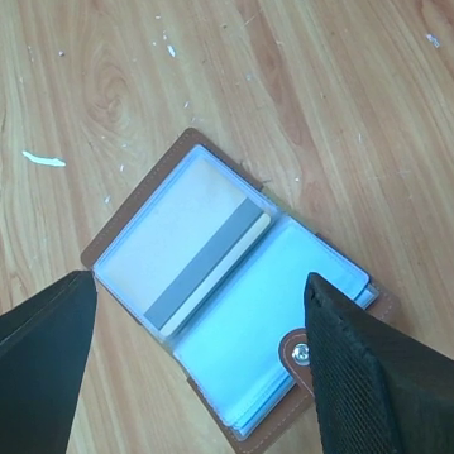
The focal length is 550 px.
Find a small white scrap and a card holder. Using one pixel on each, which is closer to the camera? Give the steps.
Small white scrap: pixel (32, 157), depth ≈ 35.1 cm
Card holder: pixel (199, 248), depth ≈ 29.5 cm
Comparison: 29.5 < 35.1
Answer: card holder
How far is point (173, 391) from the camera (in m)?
0.296
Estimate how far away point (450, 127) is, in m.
0.284
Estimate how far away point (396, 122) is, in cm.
29.2
